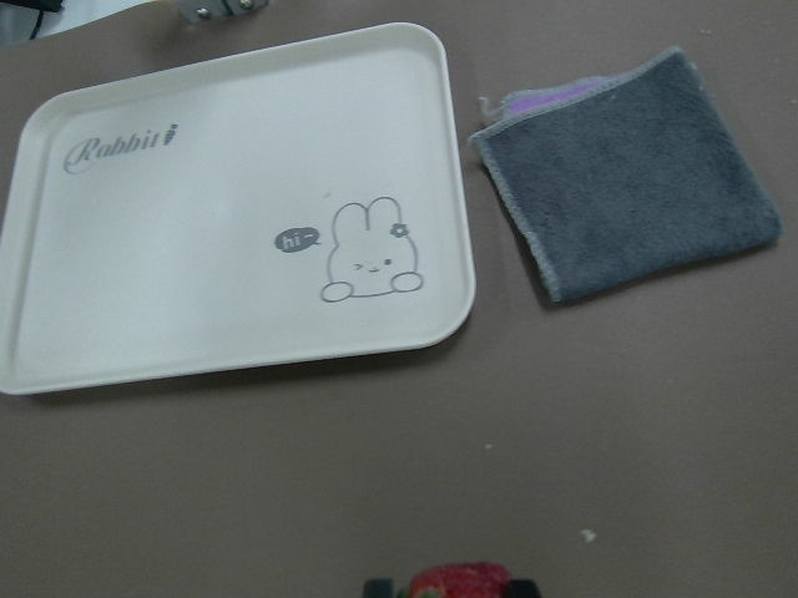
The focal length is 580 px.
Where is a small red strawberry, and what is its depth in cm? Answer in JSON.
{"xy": [469, 579], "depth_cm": 16.1}
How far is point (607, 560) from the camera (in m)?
0.260
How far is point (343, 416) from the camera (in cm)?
30.6
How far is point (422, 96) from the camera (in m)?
0.364
